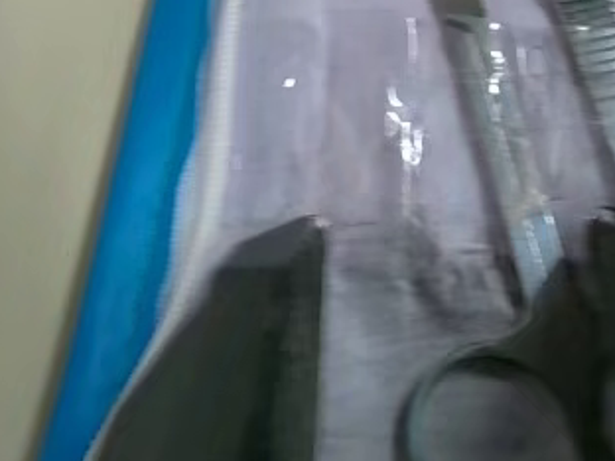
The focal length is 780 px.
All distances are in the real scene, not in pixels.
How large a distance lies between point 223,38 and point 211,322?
0.058 metres

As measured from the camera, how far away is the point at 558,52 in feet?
0.365

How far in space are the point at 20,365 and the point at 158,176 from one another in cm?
3.2

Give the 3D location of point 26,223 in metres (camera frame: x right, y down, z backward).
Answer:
(-0.042, -0.001, -0.121)

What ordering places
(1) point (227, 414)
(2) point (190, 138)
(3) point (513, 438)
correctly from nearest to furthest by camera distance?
(1) point (227, 414)
(3) point (513, 438)
(2) point (190, 138)

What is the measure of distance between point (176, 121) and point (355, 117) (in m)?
0.026

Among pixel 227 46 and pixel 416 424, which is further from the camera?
pixel 227 46

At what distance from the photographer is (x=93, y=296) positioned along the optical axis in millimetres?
109

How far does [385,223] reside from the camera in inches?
4.17

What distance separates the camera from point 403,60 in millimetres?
114

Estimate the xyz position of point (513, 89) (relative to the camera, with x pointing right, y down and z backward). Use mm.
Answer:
(30, -20, -110)

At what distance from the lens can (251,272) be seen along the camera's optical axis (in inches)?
3.23

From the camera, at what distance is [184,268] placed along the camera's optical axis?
10.7cm

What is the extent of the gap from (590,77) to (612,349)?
0.140 ft

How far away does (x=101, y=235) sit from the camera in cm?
11.3

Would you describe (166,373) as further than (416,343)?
No

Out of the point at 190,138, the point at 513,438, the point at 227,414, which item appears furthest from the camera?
the point at 190,138

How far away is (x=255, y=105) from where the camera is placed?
11.5cm

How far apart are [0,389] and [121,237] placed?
26mm

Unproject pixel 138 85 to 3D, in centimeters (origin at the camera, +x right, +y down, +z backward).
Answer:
(-2.5, -2.2, -11.9)

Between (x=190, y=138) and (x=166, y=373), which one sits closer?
(x=166, y=373)

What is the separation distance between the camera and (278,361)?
2.79 inches
